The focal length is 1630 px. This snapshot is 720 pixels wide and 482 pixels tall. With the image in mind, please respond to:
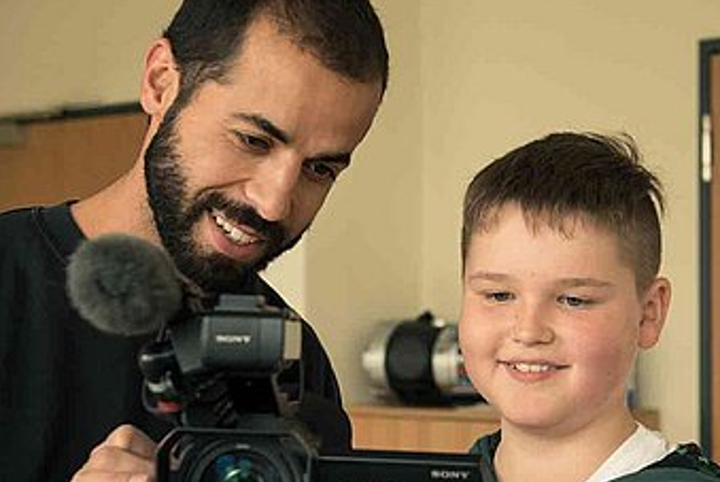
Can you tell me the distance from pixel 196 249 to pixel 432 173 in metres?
3.35

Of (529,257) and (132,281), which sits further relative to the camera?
(529,257)

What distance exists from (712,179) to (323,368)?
271 centimetres

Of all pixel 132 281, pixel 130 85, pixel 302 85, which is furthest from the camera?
pixel 130 85

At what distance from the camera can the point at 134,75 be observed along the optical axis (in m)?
5.36

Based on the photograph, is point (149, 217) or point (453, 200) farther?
point (453, 200)

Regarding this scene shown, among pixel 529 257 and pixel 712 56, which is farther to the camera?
pixel 712 56

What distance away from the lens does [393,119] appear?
4.75 m

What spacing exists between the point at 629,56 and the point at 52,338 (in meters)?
3.14

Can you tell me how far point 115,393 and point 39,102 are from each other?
430 centimetres

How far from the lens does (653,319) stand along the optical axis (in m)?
1.60

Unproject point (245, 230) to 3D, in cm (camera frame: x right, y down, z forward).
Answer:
(-10, -1, 147)

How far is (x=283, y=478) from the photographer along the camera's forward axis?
1.11 meters

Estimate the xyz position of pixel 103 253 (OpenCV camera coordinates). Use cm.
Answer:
(-17, 1, 108)

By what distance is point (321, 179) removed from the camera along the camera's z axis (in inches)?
59.9

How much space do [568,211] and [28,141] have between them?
4.33m

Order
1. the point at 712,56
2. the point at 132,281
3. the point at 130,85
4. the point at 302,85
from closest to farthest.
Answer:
the point at 132,281, the point at 302,85, the point at 712,56, the point at 130,85

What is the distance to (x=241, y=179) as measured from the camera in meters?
1.46

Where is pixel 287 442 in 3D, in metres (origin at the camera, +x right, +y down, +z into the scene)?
(-0.05, 0.14, 1.11)

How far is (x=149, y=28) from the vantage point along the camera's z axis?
209 inches

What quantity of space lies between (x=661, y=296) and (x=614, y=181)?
128 mm

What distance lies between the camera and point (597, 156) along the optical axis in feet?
5.27

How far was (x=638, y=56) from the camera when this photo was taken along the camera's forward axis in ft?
14.4
